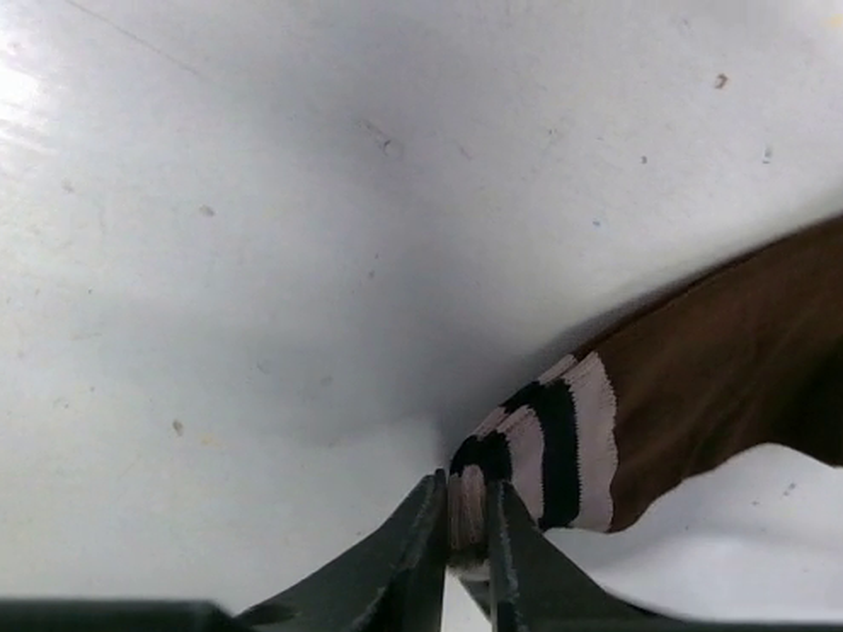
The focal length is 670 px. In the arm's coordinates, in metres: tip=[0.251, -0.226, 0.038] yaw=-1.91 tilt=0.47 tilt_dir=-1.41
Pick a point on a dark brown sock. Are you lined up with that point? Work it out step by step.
Dark brown sock: pixel (794, 348)
Where the gripper would land: (424, 413)
Offset right in the picture ≈ 0.115 m
Offset up in the picture ≈ -0.003 m
Picture right, in the arm's axes = (cos(yaw), sin(yaw)) = (cos(-1.91), sin(-1.91)) = (-0.333, -0.943)
Picture up, in the arm's axes = (-sin(yaw), cos(yaw)) = (0.943, -0.333)
Move = offset right × picture right + offset up × picture up = 0.115 × (-0.333, -0.943) + (-0.003) × (0.943, -0.333) = (-0.041, -0.107) m
Target = tip + move = (0.251, -0.226) + (-0.041, -0.107) = (0.210, -0.333) m
Length of the move = √((-0.041)² + (-0.107)²) = 0.115 m
Lined up (within 0.02 m)? 0.115 ≥ 0.02, so no
